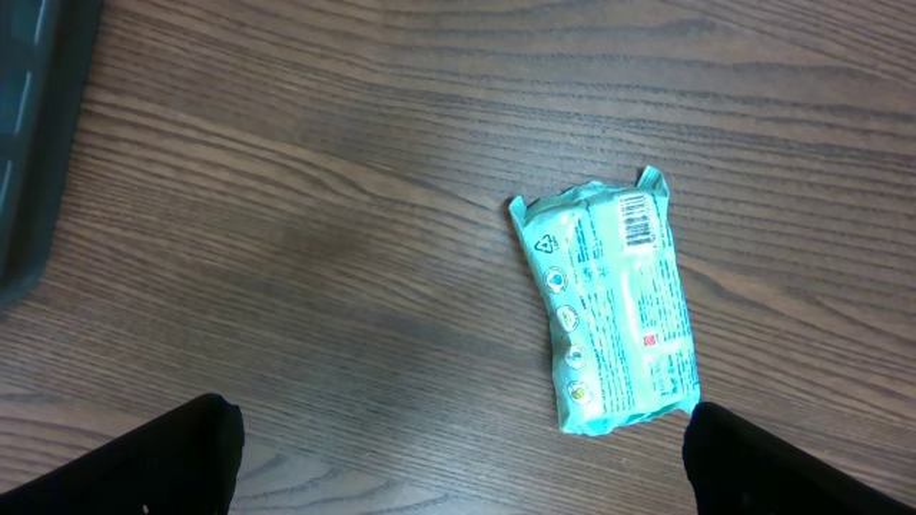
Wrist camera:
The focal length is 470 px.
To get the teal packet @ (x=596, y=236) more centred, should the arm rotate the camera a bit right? yes
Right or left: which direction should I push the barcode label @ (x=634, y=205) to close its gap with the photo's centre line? left
